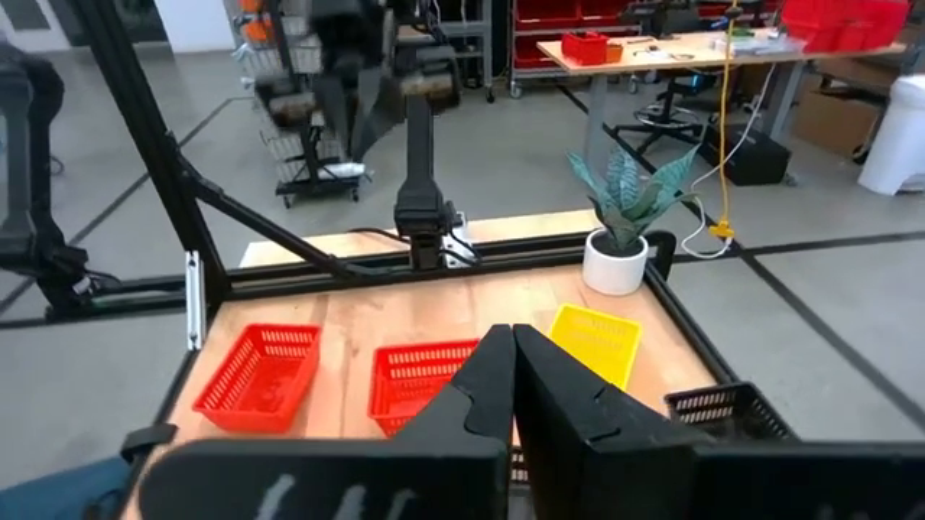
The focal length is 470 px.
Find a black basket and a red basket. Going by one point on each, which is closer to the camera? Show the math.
Black basket: at (727, 410), depth ≈ 54.4 cm
Red basket: at (252, 396), depth ≈ 62.3 cm
Comparison: 54.4 < 62.3
Answer: black basket
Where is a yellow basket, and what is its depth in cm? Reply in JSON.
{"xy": [599, 337], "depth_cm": 64.7}
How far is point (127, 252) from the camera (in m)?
2.49
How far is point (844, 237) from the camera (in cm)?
224.4
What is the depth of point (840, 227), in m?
2.32
